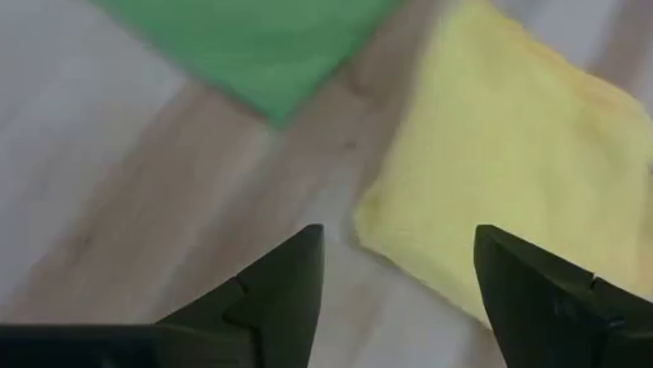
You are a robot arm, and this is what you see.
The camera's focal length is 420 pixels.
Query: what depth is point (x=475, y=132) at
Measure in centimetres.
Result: I'd estimate 21.0 cm.
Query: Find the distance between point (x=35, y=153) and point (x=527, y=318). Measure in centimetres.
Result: 18.6 cm
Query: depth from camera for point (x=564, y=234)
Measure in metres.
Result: That's 0.217 m.
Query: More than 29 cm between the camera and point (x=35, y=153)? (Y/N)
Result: N
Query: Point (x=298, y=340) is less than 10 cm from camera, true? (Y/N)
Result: Y
